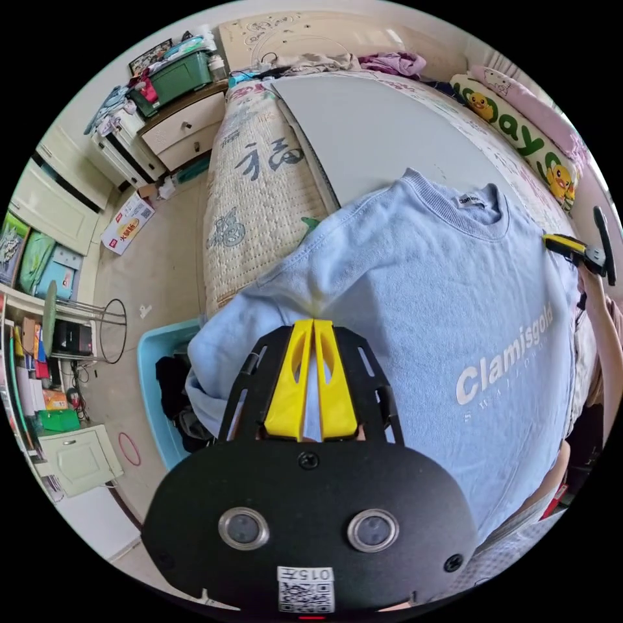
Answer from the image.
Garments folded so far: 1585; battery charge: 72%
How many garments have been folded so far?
So far, 1585 garments have been folded.
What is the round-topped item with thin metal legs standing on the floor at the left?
A stool
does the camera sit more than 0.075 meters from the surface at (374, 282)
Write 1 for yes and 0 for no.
1
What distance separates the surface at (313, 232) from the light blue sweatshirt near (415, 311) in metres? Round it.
About 0.12 meters.
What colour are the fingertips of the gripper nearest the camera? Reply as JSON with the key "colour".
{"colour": "yellow"}
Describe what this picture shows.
A fisheye view of a cluttered bedroom shows a black and yellow gripper in front of a light blue sweatshirt laid out on a grey board on a bed.
